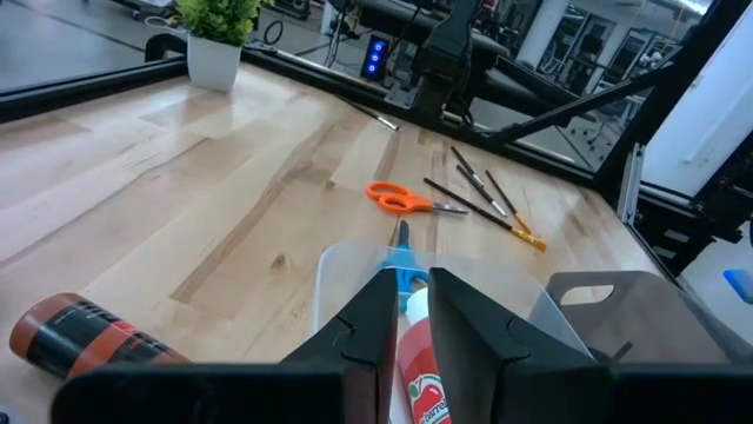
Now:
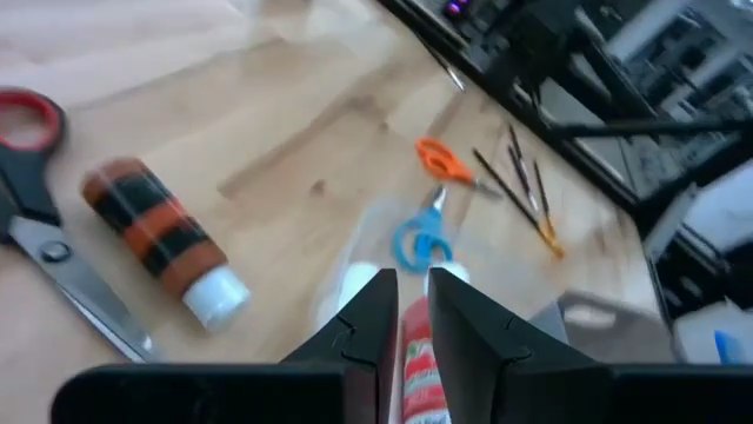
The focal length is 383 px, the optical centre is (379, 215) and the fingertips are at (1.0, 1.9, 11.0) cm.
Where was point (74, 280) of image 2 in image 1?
out of view
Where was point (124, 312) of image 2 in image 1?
out of view
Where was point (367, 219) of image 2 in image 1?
[326, 264]
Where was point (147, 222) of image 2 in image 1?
[91, 353]
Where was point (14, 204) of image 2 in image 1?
out of view
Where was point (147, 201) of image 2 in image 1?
[89, 333]
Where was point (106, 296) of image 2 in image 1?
out of view
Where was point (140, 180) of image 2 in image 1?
[78, 314]
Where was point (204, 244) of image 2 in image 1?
[160, 355]
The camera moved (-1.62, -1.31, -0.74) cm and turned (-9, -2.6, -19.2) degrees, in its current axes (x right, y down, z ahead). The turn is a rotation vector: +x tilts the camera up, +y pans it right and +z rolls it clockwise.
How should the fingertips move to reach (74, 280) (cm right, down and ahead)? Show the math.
Match in image 1: out of view, so can't triangulate
Depth ≈ 17.6 cm
Right of the camera ≈ -14.2 cm
Down from the camera ≈ 3.0 cm
Offset = (right, down, depth) - fingertips = (-14.2, 3.0, 17.6) - (1.0, 1.9, 11.0) = (-15.2, 1.1, 6.6) cm
Between the fingers? no
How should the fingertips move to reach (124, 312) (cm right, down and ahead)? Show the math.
Match in image 1: out of view, so can't triangulate
Depth ≈ 17.9 cm
Right of the camera ≈ -12.1 cm
Down from the camera ≈ 4.6 cm
Offset = (right, down, depth) - fingertips = (-12.1, 4.6, 17.9) - (1.0, 1.9, 11.0) = (-13.1, 2.7, 6.9) cm
Between the fingers? no
